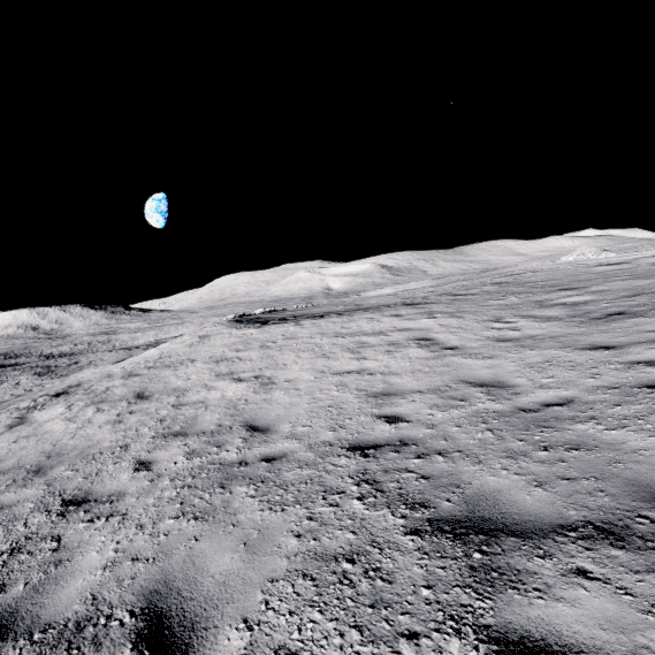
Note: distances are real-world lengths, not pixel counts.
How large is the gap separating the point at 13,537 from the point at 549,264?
28.3 meters

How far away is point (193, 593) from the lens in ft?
9.16

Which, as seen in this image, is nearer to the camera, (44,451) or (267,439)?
(267,439)

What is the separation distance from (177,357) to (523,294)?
14.2 metres

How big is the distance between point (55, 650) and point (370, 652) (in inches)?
90.7

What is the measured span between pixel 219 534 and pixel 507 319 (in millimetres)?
10001

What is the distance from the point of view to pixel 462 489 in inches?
140

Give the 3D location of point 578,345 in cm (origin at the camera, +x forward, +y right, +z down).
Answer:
(751, 496, 39)

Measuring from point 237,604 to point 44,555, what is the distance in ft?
9.05

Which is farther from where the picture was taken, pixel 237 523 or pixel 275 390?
pixel 275 390

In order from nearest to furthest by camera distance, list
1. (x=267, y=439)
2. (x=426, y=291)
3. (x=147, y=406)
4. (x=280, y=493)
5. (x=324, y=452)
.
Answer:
1. (x=280, y=493)
2. (x=324, y=452)
3. (x=267, y=439)
4. (x=147, y=406)
5. (x=426, y=291)

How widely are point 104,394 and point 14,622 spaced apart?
10.5 meters

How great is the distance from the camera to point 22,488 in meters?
5.76

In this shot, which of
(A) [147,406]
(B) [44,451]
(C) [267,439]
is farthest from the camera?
(A) [147,406]

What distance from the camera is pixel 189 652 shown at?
228 cm

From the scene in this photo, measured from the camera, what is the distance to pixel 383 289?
37355mm

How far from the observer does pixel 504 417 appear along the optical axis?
17.1 ft

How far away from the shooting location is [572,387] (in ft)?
18.9

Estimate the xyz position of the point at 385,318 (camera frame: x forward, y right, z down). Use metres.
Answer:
(14.36, 2.19, -0.31)

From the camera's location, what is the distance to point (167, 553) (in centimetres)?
338

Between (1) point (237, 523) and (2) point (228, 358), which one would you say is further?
(2) point (228, 358)

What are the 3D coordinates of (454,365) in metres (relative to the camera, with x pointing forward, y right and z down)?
(8.02, 2.71, 0.84)

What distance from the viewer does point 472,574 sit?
2.50m
